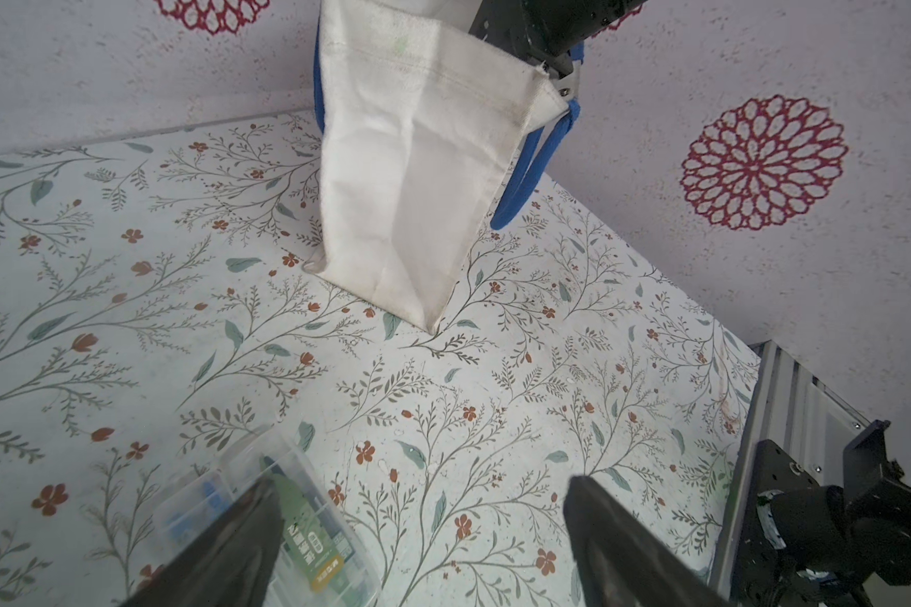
where's the canvas bag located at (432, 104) from the tool tip, lateral vertical and depth

1 millimeter left, 91 millimeters up and 192 millimeters forward.

